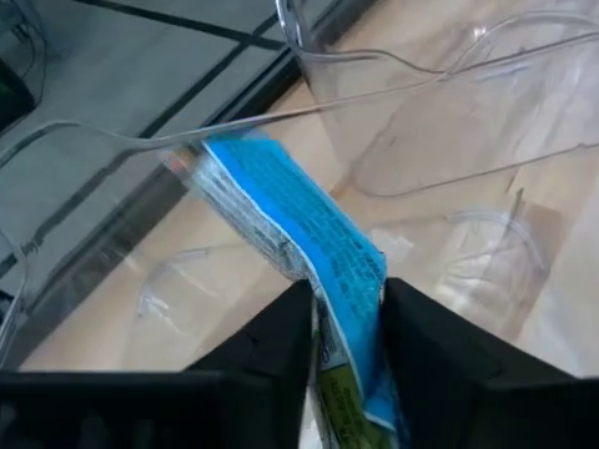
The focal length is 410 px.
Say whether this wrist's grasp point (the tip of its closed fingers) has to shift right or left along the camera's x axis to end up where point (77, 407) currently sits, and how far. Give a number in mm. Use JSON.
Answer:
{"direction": "left", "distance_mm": 33}

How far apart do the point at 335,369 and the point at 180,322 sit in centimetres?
16.8

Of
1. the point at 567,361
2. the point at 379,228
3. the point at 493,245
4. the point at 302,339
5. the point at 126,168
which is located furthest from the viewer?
the point at 126,168

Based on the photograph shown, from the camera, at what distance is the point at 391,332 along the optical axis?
0.094m

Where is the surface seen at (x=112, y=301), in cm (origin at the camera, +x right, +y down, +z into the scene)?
(-12.0, 5.0, 26.3)

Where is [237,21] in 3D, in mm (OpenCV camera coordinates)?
(-330, -1088, 2182)

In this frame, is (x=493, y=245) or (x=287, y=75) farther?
(x=287, y=75)

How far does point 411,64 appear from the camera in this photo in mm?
317

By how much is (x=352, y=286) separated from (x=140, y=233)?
0.753ft

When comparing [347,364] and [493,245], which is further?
[493,245]

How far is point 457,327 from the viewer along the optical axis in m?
0.074

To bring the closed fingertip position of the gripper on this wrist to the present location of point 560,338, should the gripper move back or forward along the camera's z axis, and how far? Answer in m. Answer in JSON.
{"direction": "forward", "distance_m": 0.071}

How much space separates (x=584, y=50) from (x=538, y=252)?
0.562 ft

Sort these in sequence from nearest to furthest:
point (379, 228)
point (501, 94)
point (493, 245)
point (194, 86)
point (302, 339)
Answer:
point (302, 339) < point (493, 245) < point (379, 228) < point (501, 94) < point (194, 86)

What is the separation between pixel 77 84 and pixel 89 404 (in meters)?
2.671

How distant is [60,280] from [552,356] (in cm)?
30.0

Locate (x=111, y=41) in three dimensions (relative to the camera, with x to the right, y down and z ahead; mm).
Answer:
(-1130, -1103, 2471)

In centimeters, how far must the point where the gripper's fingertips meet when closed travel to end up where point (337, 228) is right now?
1.9

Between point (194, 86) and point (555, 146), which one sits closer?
point (555, 146)

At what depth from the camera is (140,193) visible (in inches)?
12.27

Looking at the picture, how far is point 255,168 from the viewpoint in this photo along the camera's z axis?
0.114 metres

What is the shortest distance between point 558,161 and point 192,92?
1.892m

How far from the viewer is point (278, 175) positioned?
11.5 cm

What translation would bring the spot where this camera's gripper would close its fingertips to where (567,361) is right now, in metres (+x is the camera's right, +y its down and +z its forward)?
(0.105, 0.041, 0.065)

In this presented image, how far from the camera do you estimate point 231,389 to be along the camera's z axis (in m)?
0.037

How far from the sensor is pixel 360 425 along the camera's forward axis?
9.5cm

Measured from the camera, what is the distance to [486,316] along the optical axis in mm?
194
